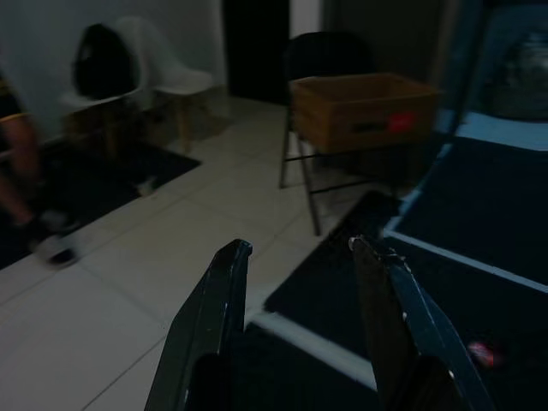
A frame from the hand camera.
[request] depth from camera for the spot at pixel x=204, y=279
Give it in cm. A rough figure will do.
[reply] Approx. 9 cm
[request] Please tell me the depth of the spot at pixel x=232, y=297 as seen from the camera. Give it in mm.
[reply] Approx. 78 mm
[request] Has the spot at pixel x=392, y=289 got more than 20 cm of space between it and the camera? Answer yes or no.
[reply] No
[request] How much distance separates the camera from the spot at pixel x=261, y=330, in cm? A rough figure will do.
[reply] Approx. 107 cm
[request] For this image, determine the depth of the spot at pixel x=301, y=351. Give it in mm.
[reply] Approx. 1017 mm
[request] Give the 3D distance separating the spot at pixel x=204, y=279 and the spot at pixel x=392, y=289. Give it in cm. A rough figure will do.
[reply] Approx. 5 cm
